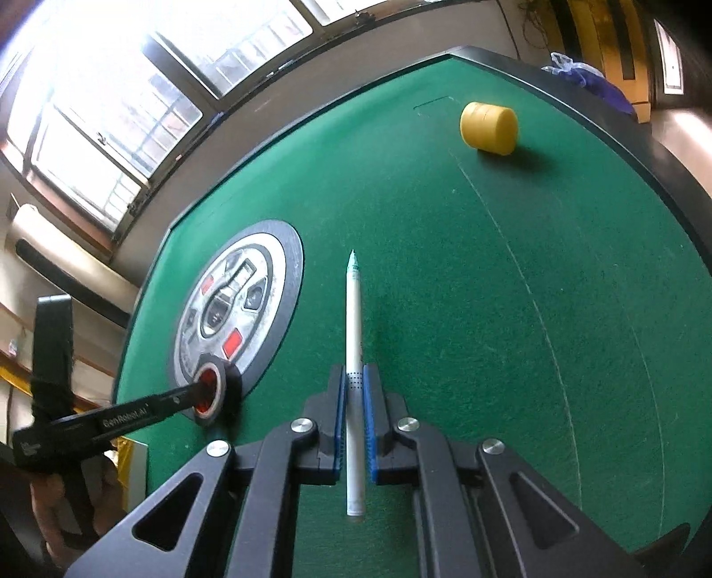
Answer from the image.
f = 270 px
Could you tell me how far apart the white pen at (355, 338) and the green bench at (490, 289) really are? The white pen at (355, 338) and the green bench at (490, 289) sit about 0.073 m from each other.
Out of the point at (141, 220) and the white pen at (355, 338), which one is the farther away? Of the point at (141, 220) and the white pen at (355, 338), the one with the larger depth is the point at (141, 220).
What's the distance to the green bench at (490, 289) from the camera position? The green bench at (490, 289) appears at a camera distance of 0.128 m.
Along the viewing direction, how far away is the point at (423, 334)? Relative to the camera, the point at (423, 334) sits at a depth of 0.136 m.
